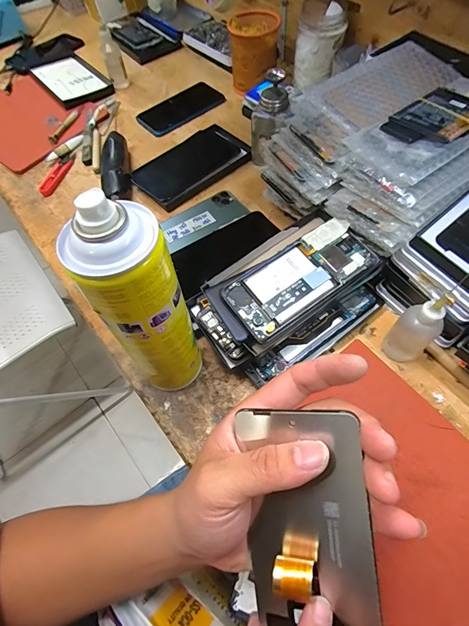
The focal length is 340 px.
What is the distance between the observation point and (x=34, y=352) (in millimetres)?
1139

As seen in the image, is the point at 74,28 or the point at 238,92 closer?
the point at 238,92

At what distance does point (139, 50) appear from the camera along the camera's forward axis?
663 mm

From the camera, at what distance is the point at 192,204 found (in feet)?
1.632

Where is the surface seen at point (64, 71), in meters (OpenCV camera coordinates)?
(-0.324, -0.459, 0.653)

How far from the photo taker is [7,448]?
0.990m

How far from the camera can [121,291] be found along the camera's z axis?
0.208m

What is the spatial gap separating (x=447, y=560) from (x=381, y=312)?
23.3 cm

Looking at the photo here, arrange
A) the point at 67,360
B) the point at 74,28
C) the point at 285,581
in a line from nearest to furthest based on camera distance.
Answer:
1. the point at 285,581
2. the point at 74,28
3. the point at 67,360

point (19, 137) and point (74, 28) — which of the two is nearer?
point (74, 28)

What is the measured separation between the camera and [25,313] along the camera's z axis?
751mm

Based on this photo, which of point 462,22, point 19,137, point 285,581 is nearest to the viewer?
point 285,581

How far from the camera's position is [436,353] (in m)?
0.357

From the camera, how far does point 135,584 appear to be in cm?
24.6

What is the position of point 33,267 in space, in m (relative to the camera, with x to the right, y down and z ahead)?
(-0.477, -0.107, 0.814)

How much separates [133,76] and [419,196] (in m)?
0.597

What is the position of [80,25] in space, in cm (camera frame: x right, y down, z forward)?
(-34.6, -64.3, 76.8)

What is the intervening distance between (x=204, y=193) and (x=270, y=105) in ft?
0.473

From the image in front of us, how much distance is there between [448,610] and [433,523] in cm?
5.6

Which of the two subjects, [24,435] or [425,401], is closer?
[425,401]

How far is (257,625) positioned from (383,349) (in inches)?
10.55

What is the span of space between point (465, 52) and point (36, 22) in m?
0.803

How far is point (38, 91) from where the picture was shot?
70.9 centimetres
